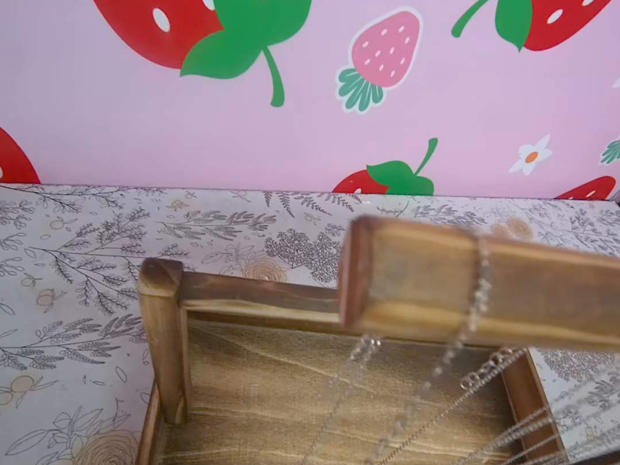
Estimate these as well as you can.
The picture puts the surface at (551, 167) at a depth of 21 in.
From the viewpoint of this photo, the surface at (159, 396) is 9 in away.
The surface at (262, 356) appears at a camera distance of 12 in.
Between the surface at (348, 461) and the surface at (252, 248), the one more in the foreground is the surface at (348, 461).
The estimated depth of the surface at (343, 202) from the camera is 17 in.
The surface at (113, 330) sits 12 in from the camera.
